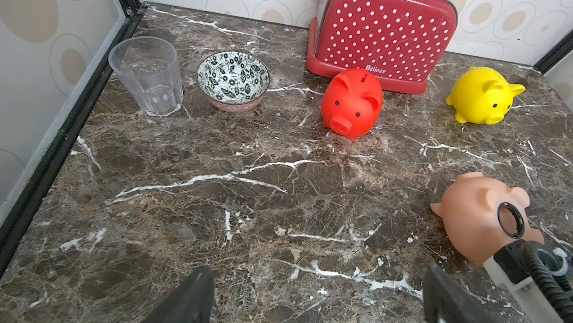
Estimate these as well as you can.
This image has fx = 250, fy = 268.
need to line the fingers up with the peach-pink piggy bank at column 480, row 207, which way, left or right? Answer in a sentence.
In the photo, the peach-pink piggy bank at column 480, row 207 is found to the right of the gripper.
Please check if the fingers are aligned to the red polka-dot toaster at column 383, row 26 within 2 inches. Answer yes or no.
No.
How far off is the red piggy bank at column 351, row 107 from the hand's fingertips? Answer in a sentence.
Measured at the fingertips, my distance to the red piggy bank at column 351, row 107 is 12.5 inches.
By how much should the gripper move forward to bring its tips level with the red polka-dot toaster at column 383, row 26? Answer in a sentence.
Along the tool axis, the red polka-dot toaster at column 383, row 26 sits beyond the tool tip by 16.5 inches.
